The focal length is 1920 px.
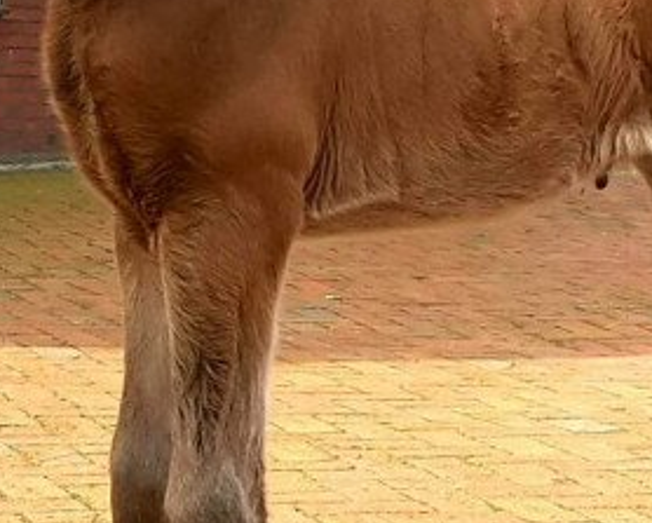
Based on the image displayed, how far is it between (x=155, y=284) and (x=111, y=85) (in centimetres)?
50

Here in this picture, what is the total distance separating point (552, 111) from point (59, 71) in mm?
969

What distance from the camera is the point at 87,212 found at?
14.1 m

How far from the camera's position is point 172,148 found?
11.8 ft

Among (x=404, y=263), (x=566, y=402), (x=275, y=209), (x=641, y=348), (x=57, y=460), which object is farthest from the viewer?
(x=404, y=263)

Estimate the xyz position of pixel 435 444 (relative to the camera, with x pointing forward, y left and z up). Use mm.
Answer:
(7229, -410, -688)

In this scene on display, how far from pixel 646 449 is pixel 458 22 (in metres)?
3.73

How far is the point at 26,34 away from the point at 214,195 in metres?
13.7

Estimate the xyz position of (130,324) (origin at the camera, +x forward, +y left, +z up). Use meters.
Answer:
(3.98, 0.40, -0.13)

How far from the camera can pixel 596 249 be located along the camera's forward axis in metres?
13.3

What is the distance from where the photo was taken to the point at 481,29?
3786mm

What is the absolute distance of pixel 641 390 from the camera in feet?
27.6

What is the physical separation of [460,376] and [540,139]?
4912 mm

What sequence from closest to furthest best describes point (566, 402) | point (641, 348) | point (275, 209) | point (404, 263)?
point (275, 209), point (566, 402), point (641, 348), point (404, 263)

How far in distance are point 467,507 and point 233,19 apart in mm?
2978

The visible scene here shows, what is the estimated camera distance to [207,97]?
358cm

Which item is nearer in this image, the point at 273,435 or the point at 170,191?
the point at 170,191

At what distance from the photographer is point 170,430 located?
13.1 feet

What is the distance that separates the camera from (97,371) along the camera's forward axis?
8.52 m

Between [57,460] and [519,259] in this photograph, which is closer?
[57,460]

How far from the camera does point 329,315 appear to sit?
10.4 m

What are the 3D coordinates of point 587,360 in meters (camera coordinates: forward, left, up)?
(9.18, -1.26, -0.47)

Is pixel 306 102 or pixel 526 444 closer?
pixel 306 102
